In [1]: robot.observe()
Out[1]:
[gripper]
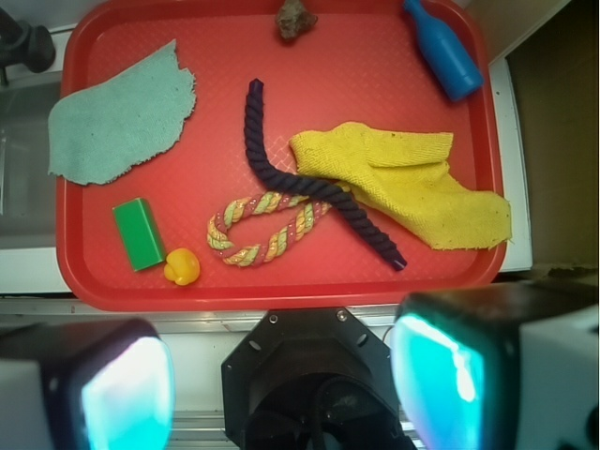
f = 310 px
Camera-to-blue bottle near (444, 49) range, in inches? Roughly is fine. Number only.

12

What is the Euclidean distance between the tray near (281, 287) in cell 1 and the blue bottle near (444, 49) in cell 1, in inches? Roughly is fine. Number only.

11

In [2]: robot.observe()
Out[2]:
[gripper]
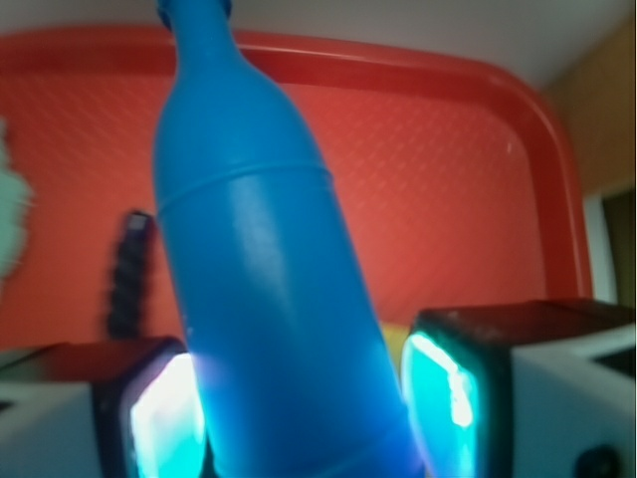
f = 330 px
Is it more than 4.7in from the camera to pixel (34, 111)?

yes

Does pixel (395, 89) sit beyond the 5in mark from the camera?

yes

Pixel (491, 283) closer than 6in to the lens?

no

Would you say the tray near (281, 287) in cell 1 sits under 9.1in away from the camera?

no

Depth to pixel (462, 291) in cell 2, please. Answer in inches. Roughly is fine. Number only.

8

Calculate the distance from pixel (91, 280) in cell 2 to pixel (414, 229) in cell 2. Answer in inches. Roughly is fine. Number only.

7

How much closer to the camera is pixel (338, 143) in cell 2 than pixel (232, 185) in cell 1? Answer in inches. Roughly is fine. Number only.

4

